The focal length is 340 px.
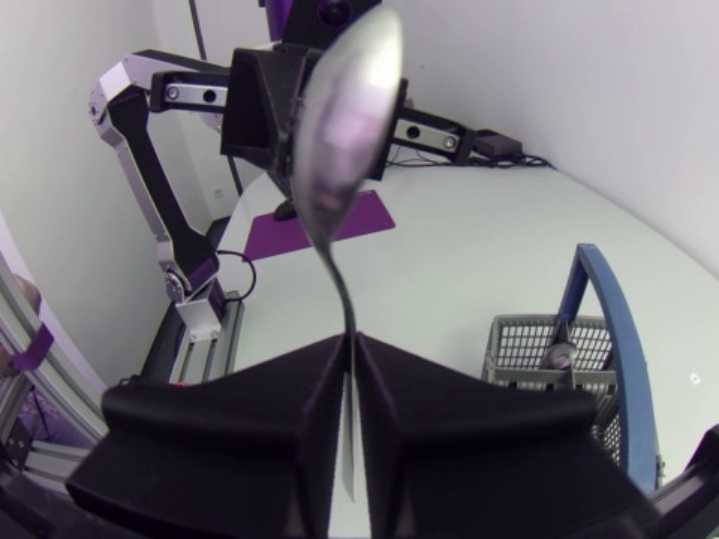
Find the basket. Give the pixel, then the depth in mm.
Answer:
(556, 360), 253 mm

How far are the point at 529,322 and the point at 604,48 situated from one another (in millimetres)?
725

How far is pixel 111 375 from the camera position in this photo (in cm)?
123.4

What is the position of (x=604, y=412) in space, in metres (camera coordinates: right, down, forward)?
(0.235, 0.141, 0.243)

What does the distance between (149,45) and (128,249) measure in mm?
1658

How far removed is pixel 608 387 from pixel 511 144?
946 mm

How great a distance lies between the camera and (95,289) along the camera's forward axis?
4.097 feet

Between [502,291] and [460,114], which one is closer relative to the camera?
[502,291]

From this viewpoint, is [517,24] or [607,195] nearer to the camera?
[607,195]

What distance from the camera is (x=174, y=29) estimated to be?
78.66 inches

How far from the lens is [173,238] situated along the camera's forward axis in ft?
1.370

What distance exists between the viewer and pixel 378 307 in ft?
1.756

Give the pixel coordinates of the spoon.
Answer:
(342, 111)

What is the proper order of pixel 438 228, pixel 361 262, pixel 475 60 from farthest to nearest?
pixel 475 60
pixel 438 228
pixel 361 262

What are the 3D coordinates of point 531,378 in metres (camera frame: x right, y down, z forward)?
(0.149, 0.096, 0.260)

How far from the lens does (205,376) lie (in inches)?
16.33

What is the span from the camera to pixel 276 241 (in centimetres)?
78.5

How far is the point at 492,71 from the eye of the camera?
3.439 feet

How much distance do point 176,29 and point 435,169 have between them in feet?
8.631
